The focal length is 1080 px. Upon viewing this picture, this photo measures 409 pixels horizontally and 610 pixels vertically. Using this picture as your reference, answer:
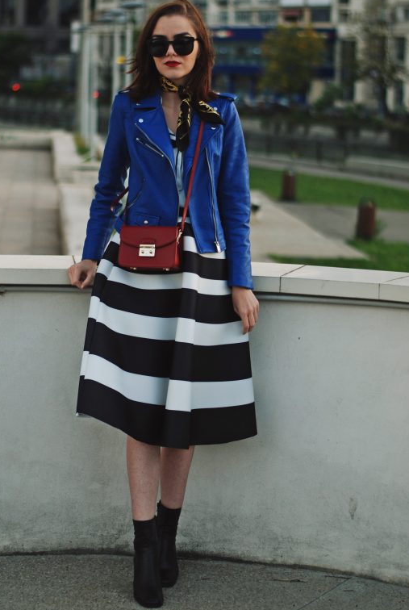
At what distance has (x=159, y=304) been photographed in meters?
3.14

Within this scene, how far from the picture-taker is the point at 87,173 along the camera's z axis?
1651 centimetres

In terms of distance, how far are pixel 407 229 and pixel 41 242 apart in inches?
314

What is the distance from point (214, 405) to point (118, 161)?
0.79 meters

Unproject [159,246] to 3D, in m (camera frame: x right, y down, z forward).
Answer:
(-0.13, -0.17, 3.05)

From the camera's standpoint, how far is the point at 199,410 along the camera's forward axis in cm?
320

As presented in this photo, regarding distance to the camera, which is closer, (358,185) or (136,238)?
(136,238)

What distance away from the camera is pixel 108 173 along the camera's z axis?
3258 mm

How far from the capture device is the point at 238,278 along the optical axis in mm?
3130

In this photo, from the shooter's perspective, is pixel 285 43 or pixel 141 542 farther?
pixel 285 43

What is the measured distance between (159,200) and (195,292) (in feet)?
0.92

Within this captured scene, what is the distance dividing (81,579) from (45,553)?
9.1 inches

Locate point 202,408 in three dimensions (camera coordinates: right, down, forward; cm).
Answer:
(0, 31, 321)

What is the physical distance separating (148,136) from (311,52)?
6806cm

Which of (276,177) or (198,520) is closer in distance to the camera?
(198,520)

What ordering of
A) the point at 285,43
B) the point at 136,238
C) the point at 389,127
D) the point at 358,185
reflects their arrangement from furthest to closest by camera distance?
the point at 285,43, the point at 389,127, the point at 358,185, the point at 136,238

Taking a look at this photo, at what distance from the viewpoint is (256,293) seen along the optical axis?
3.32 metres

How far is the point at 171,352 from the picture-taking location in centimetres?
317

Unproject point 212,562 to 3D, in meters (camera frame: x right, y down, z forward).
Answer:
(0.03, 0.84, 3.51)

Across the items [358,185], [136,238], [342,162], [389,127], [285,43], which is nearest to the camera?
[136,238]

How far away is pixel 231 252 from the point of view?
3143 mm

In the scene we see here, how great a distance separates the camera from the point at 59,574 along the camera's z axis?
3.35 metres

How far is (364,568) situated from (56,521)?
1.00 metres
